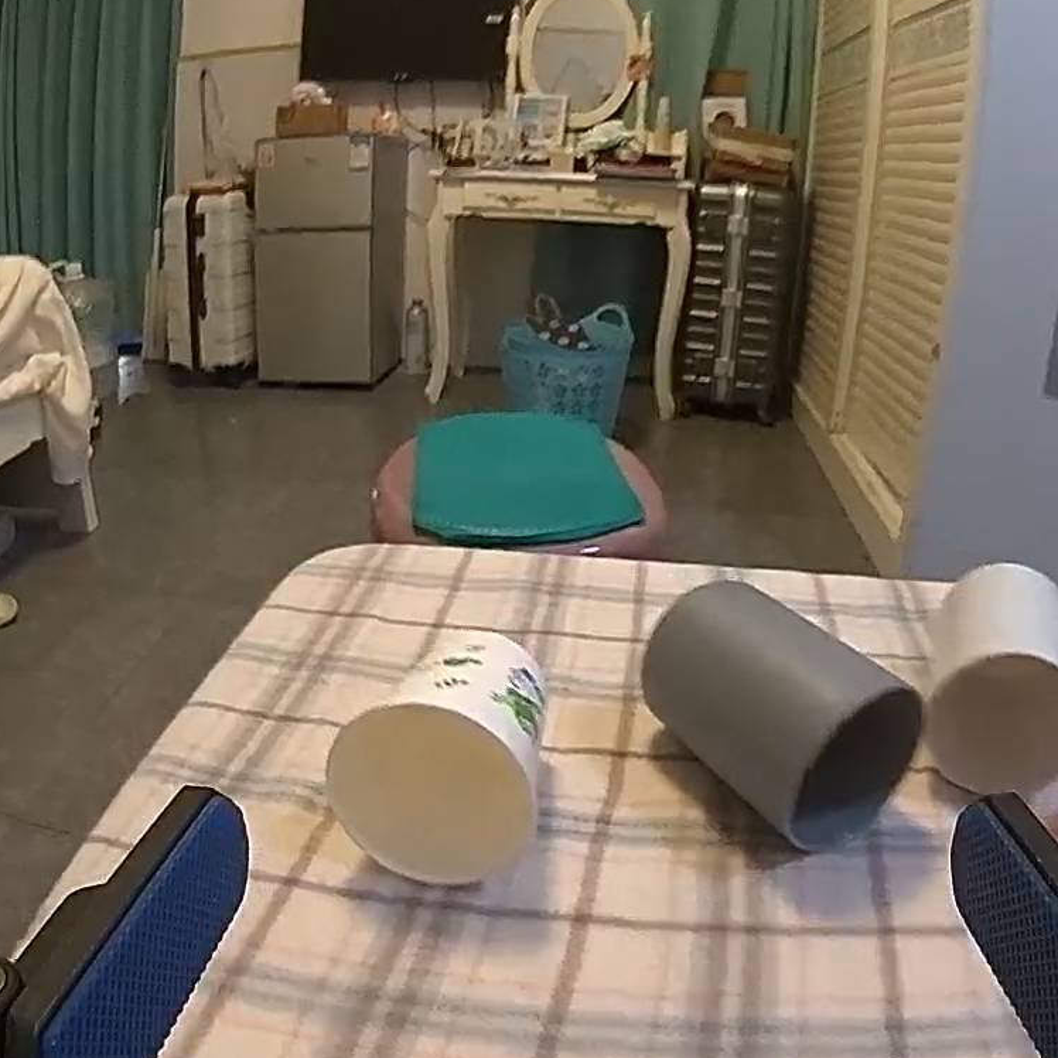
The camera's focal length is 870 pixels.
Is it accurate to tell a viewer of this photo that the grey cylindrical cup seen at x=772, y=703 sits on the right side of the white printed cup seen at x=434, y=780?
yes
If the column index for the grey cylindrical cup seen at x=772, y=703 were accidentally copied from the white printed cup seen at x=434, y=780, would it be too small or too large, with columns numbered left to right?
too small
